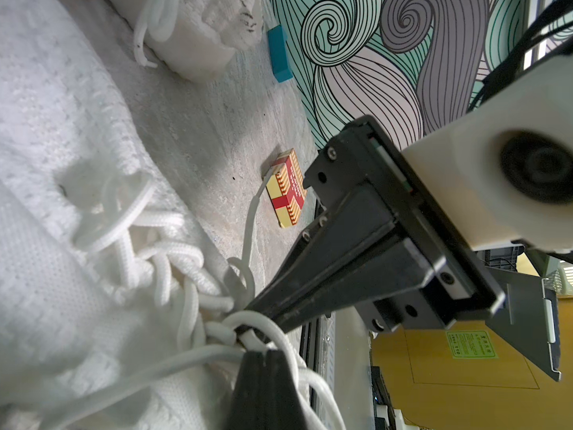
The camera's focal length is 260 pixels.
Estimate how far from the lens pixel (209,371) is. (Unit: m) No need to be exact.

0.10 m

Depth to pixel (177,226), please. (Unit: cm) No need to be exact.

9 cm

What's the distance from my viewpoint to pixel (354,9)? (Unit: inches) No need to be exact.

21 in

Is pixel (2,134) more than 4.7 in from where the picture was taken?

no

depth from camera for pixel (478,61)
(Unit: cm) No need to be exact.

58 cm

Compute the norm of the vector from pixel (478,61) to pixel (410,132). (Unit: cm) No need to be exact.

17 cm

